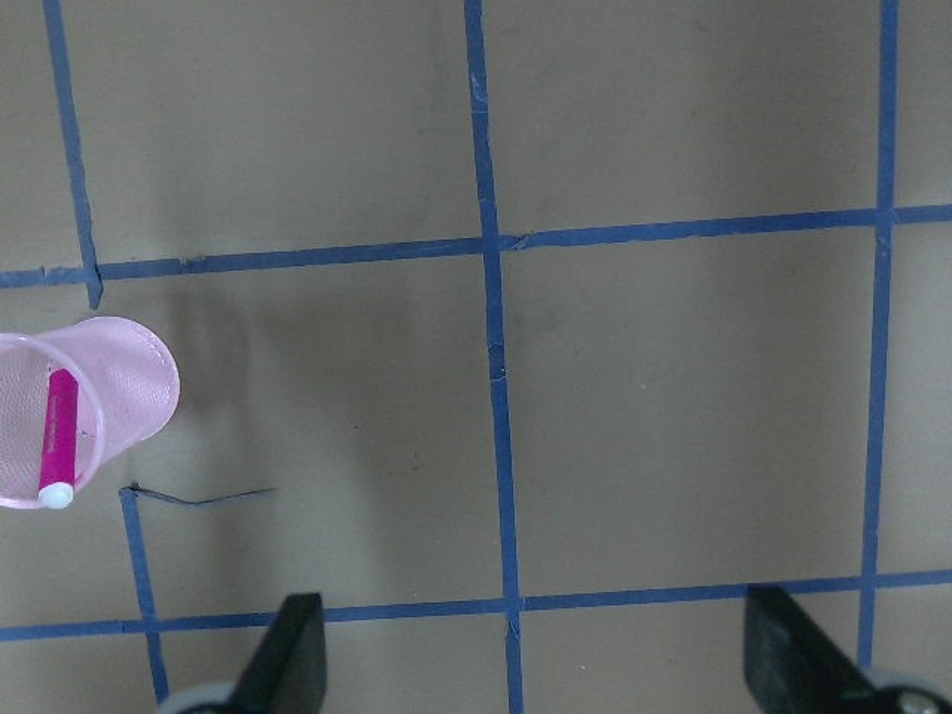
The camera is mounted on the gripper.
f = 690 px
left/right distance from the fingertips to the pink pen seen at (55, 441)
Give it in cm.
left: 22.8 centimeters
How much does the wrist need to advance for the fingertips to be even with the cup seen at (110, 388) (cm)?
19.9 centimeters
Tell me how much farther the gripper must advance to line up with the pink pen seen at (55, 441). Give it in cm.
19.1 centimeters
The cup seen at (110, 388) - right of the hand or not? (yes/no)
no
